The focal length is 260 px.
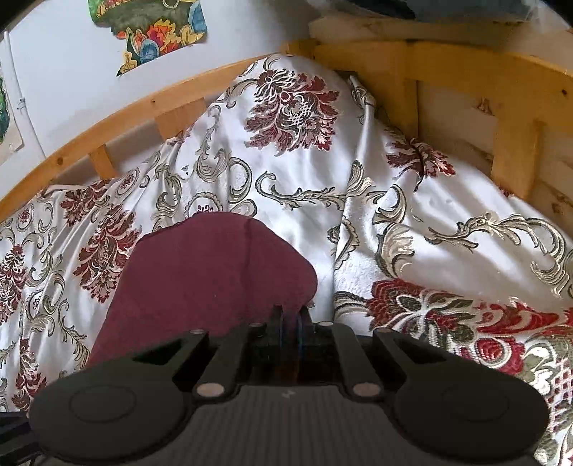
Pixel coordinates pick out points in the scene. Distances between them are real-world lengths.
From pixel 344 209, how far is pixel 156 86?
1.772 feet

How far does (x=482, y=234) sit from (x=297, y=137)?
24.9cm

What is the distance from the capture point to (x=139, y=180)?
0.448 meters

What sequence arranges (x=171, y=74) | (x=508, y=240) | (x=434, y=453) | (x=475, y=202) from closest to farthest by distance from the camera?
(x=434, y=453)
(x=508, y=240)
(x=475, y=202)
(x=171, y=74)

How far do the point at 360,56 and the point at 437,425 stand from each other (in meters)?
0.440

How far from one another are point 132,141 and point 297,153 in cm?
43.2

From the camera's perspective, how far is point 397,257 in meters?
0.170

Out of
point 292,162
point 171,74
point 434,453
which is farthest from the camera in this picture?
point 171,74

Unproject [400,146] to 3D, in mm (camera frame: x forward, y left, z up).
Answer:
(287, -135, 124)

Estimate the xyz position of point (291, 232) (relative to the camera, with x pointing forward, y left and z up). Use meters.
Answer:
(0.246, -0.001, 0.015)

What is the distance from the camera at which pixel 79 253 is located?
1.190ft

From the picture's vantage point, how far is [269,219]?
276 mm

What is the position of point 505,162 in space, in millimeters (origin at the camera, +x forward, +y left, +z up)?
(184, -208, 84)

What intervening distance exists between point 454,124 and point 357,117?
5.51 inches

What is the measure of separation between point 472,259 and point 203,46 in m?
0.644

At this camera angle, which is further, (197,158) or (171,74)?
(171,74)

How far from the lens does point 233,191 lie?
0.319 m

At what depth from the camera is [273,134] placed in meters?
0.336

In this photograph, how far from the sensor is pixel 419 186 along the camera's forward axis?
0.772ft

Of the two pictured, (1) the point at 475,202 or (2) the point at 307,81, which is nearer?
(1) the point at 475,202

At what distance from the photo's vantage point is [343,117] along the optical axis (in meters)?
0.334

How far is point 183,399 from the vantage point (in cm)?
4.8

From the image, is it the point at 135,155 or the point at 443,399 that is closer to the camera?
the point at 443,399
